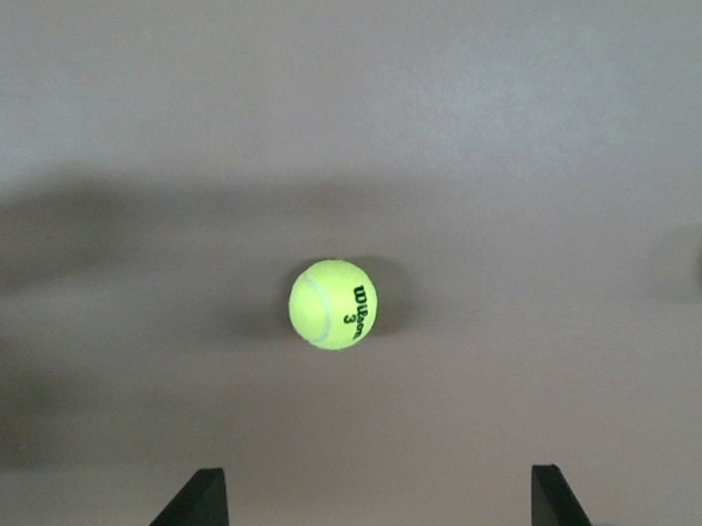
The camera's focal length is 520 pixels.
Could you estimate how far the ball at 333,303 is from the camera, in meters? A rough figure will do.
0.37 meters.
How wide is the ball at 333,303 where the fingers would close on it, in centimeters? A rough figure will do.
Somewhere near 7 centimeters.
